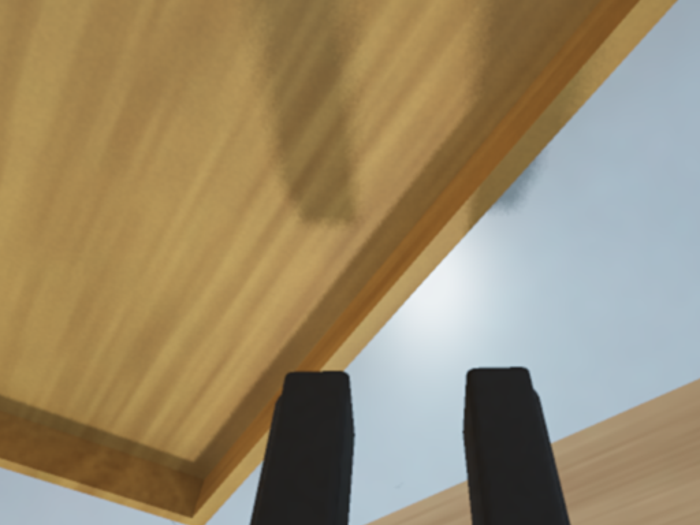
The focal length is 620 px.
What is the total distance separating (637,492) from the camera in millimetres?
153

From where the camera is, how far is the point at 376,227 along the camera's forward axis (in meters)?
0.104

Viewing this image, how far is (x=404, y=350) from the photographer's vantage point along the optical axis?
12.7cm

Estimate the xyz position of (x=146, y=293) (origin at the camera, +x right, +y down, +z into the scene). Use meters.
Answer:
(-0.037, 0.006, 0.119)

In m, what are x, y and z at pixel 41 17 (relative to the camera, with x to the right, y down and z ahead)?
(-0.041, -0.033, 0.088)

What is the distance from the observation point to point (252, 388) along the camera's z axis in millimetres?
134

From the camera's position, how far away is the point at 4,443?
0.142 meters

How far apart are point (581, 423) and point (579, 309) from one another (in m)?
0.036

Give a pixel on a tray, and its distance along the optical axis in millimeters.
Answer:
[193,157], 99 millimeters

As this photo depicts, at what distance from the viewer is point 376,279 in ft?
0.355

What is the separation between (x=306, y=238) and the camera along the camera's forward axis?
0.107 metres

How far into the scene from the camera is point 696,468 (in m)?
0.145
